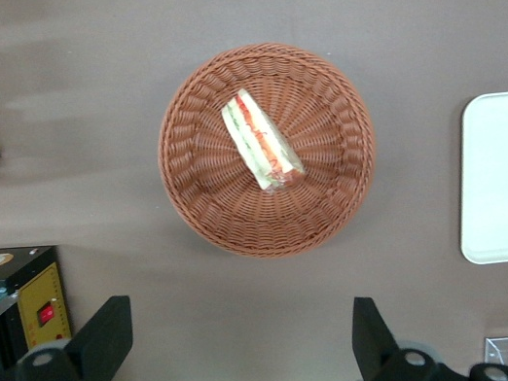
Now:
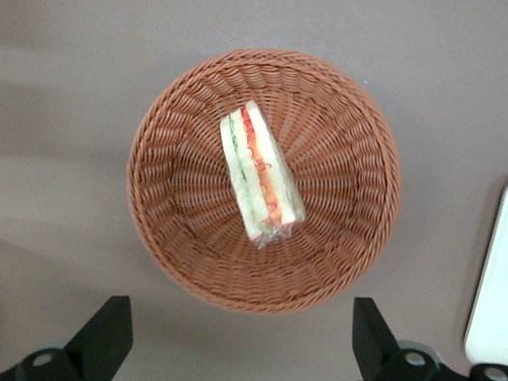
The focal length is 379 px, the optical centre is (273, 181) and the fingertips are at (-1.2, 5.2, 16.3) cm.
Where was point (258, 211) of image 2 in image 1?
[264, 167]
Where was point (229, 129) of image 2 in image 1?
[229, 115]
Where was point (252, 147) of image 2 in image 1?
[250, 123]
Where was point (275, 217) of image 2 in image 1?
[278, 169]
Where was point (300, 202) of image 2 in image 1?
[296, 159]
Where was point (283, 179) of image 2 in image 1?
[278, 141]
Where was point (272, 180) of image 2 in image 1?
[270, 143]
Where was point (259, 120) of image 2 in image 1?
[250, 101]
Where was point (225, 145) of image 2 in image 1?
[229, 127]
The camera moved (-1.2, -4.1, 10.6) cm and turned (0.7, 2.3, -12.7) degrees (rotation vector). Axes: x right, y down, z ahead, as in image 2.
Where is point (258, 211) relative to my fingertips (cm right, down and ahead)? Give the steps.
Same point in image 1: (264, 167)
Lens distortion: small
With the camera's turn undone = (264, 167) rotated by (-0.7, -2.3, 12.7) degrees = (252, 168)
Disparity in y = 168 - 211 = -43 px
Pixels from centre = 168 - 181 = -13 px
Depth = (focal length · move down - pixels from centre · move ahead) / disparity = (379 · (-4.1) - (-13) · 10.6) / (-43) = (-1553.9 - (-137.8)) / (-43) = -1416.1 / (-43) = 32.9 cm
Right of the camera = (x - centre x) · depth / focal length = (258 - 273) · 32.9 / 379 = -1.3 cm
Down from the camera = (y - centre y) · depth / focal length = (211 - 181) · 32.9 / 379 = 2.6 cm
From the fingertips = (right, down, depth) - fingertips = (-1.3, 2.6, 32.9) - (-1.2, 5.2, 16.3) = (-0.1, -2.6, 16.6) cm
Is that point where the fingertips would close? no
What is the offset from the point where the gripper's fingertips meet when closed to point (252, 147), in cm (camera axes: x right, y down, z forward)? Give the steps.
Same point in image 1: (250, 123)
Lens distortion: small
With the camera's turn undone = (250, 123) rotated by (-0.7, -2.3, 12.7) degrees = (248, 122)
Disparity in y = 122 - 147 = -25 px
Pixels from centre = 122 - 181 = -59 px
Depth = (focal length · move down - pixels from centre · move ahead) / disparity = (379 · (-4.1) - (-59) · 10.6) / (-25) = (-1553.9 - (-625.4)) / (-25) = -928.5 / (-25) = 37.1 cm
Right of the camera = (x - centre x) · depth / focal length = (252 - 273) · 37.1 / 379 = -2.1 cm
Down from the camera = (y - centre y) · depth / focal length = (147 - 181) · 37.1 / 379 = -3.3 cm
From the fingertips = (right, down, depth) - fingertips = (-2.1, -3.3, 37.1) - (-1.2, 5.2, 16.3) = (-0.9, -8.5, 20.8) cm
Is that point where the fingertips would close? no
